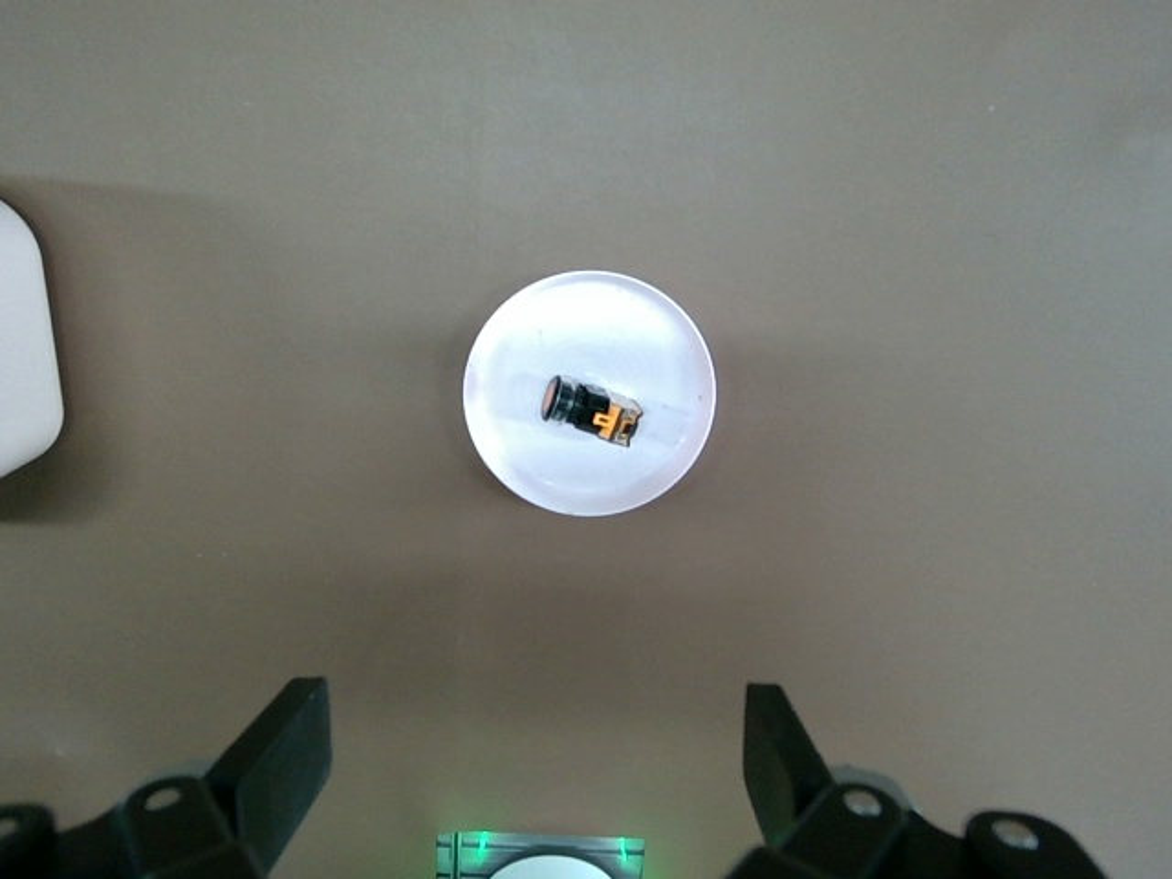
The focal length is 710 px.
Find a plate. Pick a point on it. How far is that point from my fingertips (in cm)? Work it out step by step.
Where the fingertips would meet: pixel (544, 701), depth ≈ 16.4 cm
Plate: pixel (605, 330), depth ≈ 52.4 cm
Forward = object depth - fingertip depth = 52.4 - 16.4 = 36.0 cm
Right of the fingertips ≈ 2.1 cm
Down from the fingertips ≈ -14.3 cm
Distance = √(forward² + right² + down²) = √(36.0² + 2.1² + (-14.3)²) = 38.8 cm
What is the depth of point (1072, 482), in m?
0.569
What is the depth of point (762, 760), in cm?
13.4
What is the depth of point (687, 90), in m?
0.479
